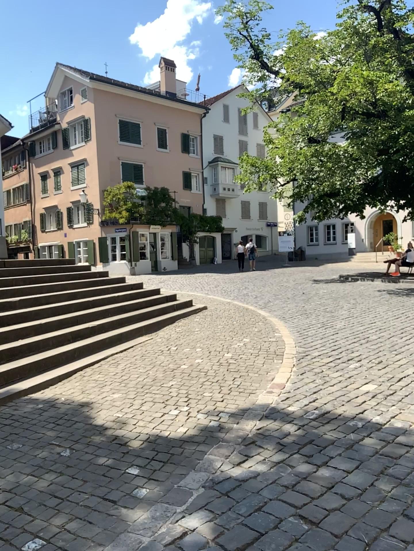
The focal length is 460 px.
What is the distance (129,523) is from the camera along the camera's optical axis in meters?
2.55

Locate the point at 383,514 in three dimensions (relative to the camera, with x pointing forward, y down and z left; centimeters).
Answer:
(252, 132, -96)

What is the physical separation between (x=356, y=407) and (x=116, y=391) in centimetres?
232

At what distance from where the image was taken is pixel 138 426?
387cm

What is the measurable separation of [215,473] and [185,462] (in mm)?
265

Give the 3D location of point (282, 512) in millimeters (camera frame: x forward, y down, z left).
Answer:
(2578, 1334, -417)

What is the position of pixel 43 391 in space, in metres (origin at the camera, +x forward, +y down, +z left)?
(4.68, 1.20, 1.67)

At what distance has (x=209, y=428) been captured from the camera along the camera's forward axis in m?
3.81

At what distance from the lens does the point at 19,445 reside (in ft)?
11.5

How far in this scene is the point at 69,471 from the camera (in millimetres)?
3117

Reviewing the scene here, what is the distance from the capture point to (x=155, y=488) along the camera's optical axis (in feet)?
9.48

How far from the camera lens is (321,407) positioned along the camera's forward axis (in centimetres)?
418

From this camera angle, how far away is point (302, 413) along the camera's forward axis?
405cm

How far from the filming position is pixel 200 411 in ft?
13.7

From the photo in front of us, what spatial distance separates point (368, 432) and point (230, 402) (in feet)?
4.32
